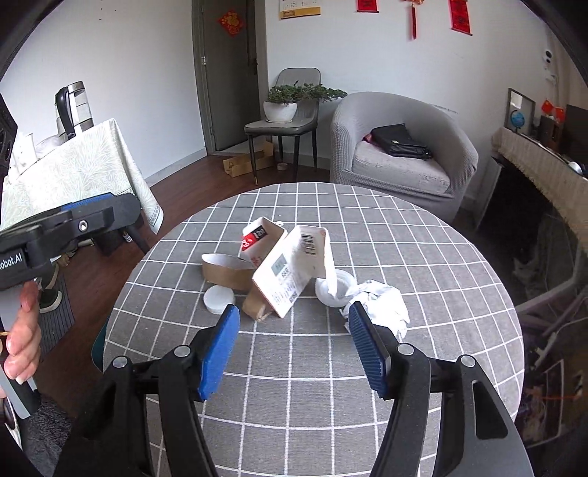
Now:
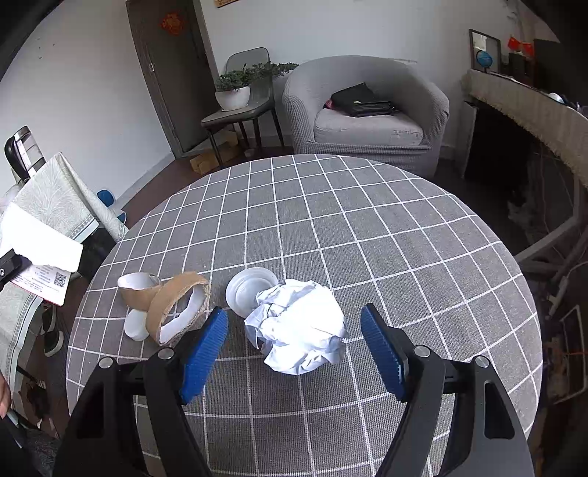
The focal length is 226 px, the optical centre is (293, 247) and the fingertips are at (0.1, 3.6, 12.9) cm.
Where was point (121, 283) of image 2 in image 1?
[207, 260]
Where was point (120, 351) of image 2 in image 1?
[192, 320]
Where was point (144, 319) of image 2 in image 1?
[231, 296]
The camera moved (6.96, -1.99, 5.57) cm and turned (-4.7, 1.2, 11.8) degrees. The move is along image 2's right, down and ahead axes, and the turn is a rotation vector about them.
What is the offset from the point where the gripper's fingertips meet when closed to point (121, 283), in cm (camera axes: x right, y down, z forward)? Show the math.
Match in image 1: (207, 260)
Lens distortion: too large to triangulate
Depth by eye ≈ 16.5 cm
Right of the camera ≈ -16.1 cm
Down from the camera ≈ 3.4 cm
Offset = (right, down, depth) − fingertips = (-16.1, 3.4, 16.5) − (0.1, 3.6, 12.9) = (-16.2, -0.2, 3.6) cm
Is that point where the fingertips would close? no
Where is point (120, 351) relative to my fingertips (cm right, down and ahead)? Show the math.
Match in image 1: (192, 320)
Lens distortion: too large to triangulate
Depth by eye ≈ 14.2 cm
Right of the camera ≈ -15.6 cm
Down from the camera ≈ 9.4 cm
Offset = (right, down, depth) − fingertips = (-15.6, 9.4, 14.2) − (0.1, 3.6, 12.9) = (-15.7, 5.8, 1.3) cm
Is that point where the fingertips would close? no
